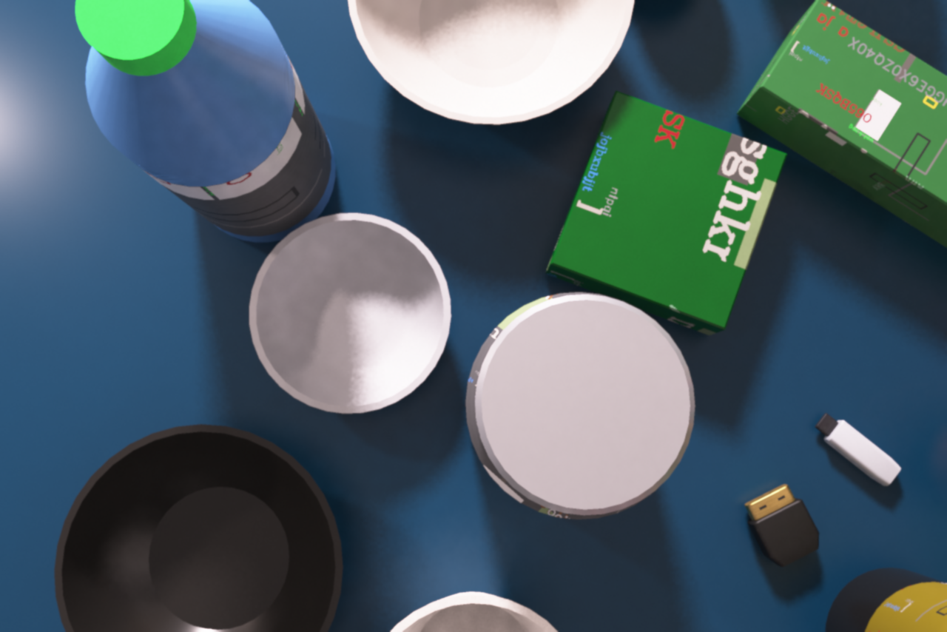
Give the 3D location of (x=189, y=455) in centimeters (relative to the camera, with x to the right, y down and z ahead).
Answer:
(-12.1, 5.9, 42.0)

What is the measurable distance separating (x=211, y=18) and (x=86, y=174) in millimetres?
181

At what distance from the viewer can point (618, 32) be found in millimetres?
417

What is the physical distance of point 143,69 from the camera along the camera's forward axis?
0.916ft

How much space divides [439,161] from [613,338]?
0.547 feet

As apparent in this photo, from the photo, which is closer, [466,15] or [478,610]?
[478,610]

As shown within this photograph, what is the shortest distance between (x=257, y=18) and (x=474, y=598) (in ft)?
0.703

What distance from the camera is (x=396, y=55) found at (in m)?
0.440

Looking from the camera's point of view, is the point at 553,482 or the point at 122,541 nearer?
the point at 553,482

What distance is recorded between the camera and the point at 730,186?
0.424 metres

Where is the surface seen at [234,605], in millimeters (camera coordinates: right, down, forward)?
(-104, 126, 428)

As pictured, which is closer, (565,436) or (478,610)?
(565,436)

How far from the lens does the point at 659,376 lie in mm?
318

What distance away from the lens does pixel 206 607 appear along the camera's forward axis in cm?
42.8

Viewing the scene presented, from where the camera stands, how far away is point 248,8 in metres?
0.325

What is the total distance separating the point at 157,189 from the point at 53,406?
0.353ft

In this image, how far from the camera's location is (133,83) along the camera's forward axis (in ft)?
0.966
